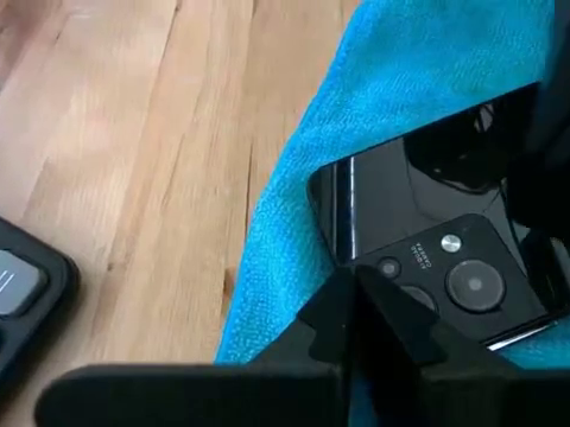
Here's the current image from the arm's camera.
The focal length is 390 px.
spatial distance pixel (160,281) to the black phone located at (461,256) - 0.09 metres.
spatial distance pixel (184,17) to the microfiber cloth located at (435,71) - 0.13 metres.
spatial distance pixel (97,90) to pixel (557,279) - 0.19 metres.
spatial distance pixel (280,350) to pixel (162,163) - 0.11 metres.
sensor-to-black phone located at (461,256) distance - 0.10 metres.
the microfiber cloth located at (435,71) vs pixel (97,90) closest - The microfiber cloth located at (435,71).
proximity winner pixel (162,163) vs pixel (280,350) - Pixel (280,350).
